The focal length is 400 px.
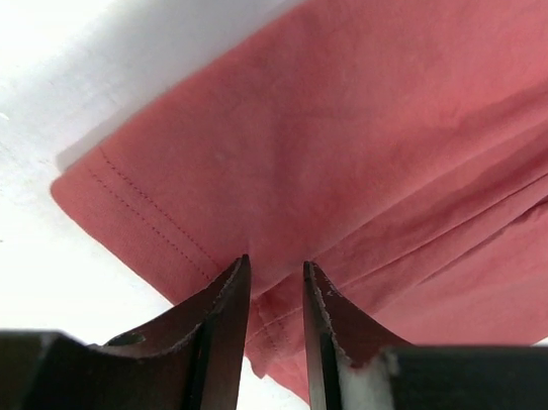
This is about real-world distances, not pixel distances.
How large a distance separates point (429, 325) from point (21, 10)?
0.217 meters

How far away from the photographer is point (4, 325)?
0.166 meters

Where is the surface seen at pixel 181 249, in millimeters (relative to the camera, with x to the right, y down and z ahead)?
(-35, 17, 150)

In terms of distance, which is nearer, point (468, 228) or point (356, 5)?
point (356, 5)

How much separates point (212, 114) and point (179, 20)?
2.8 cm

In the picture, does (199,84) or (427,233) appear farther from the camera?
(427,233)

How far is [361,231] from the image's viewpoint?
164 millimetres

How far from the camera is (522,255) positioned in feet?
0.605

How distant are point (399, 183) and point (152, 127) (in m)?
0.092

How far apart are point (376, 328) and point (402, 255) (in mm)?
93

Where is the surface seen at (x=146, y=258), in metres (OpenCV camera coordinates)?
(-0.048, 0.020, 0.149)

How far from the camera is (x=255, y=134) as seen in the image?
0.445 ft

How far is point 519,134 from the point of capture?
0.510ft

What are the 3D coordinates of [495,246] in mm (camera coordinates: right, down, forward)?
(103, 19, 178)

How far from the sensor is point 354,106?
13.7 cm

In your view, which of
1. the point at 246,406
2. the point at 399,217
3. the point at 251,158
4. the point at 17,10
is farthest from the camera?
the point at 246,406

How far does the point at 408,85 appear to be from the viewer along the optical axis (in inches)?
5.34

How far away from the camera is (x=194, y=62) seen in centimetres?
12.5

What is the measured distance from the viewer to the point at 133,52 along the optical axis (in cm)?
12.0

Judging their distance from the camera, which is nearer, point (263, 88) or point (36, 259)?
point (263, 88)

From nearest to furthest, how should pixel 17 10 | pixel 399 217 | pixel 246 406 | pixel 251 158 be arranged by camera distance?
pixel 17 10, pixel 251 158, pixel 399 217, pixel 246 406
